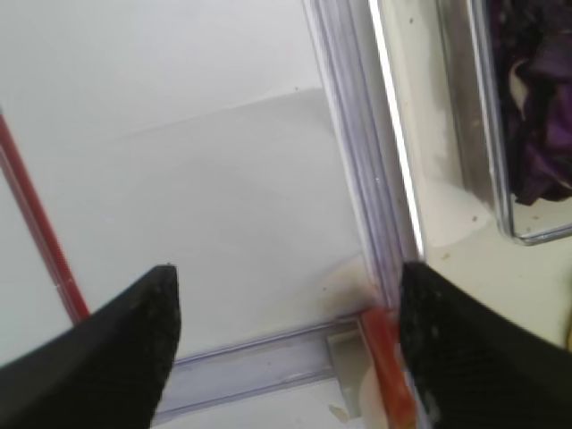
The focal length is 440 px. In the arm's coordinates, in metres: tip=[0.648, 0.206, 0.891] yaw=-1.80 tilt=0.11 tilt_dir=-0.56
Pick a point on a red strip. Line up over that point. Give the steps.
Red strip: pixel (12, 165)
Where the gripper would land: (279, 192)
Offset right in the picture ≈ -0.130 m
Offset up in the picture ≈ 0.016 m
Picture right, in the arm's axes = (cos(yaw), sin(yaw)) = (cos(-1.80), sin(-1.80)) = (-0.227, -0.974)
Picture up, in the arm's axes = (-sin(yaw), cos(yaw)) = (0.974, -0.227)
Move = offset right × picture right + offset up × picture up = -0.130 × (-0.227, -0.974) + 0.016 × (0.974, -0.227) = (0.045, 0.123) m
New position = tip + move = (0.648, 0.206) + (0.045, 0.123) = (0.693, 0.329) m
Length of the move = √(0.045² + 0.123²) = 0.131 m
Already lined up (within 0.02 m)? 0.131 ≥ 0.02, so no
